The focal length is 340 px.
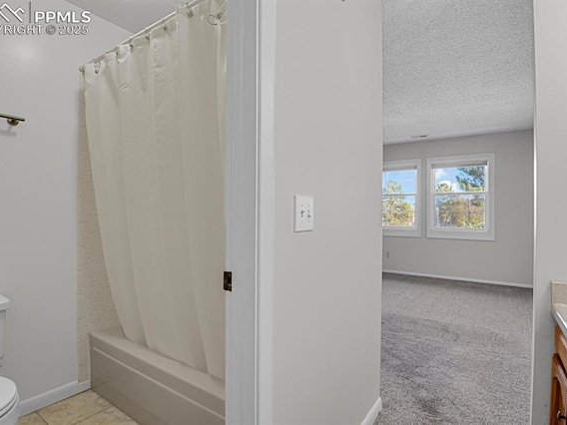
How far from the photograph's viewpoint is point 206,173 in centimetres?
156

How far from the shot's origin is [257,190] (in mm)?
974

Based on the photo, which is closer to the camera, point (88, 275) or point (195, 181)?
point (195, 181)

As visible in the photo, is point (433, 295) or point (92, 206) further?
point (433, 295)

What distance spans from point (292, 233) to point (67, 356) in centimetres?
195

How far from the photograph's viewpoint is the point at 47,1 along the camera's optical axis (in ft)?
6.62

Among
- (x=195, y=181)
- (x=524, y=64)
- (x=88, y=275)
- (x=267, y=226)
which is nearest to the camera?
(x=267, y=226)

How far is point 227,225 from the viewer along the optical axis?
1057mm

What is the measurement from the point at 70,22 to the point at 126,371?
2180 millimetres

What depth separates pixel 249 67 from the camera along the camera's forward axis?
38.9 inches

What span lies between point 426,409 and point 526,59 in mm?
2860

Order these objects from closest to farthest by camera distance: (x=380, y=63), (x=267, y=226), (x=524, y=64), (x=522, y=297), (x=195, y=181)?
(x=267, y=226)
(x=195, y=181)
(x=380, y=63)
(x=524, y=64)
(x=522, y=297)

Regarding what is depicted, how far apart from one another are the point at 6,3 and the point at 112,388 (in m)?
2.30

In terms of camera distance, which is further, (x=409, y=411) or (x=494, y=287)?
(x=494, y=287)

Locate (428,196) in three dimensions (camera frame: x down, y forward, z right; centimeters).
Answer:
(-29, 583, 252)

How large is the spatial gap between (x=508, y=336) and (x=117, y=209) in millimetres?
3483

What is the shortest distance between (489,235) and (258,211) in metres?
5.49

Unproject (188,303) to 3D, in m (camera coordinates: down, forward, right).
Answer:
(0.47, 1.73, -0.49)

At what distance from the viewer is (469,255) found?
18.0ft

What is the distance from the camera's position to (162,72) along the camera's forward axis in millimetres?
1720

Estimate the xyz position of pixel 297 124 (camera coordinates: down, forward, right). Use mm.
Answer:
(-304, 1158, 50)

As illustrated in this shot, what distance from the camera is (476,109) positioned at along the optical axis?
416cm

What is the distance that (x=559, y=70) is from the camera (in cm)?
133
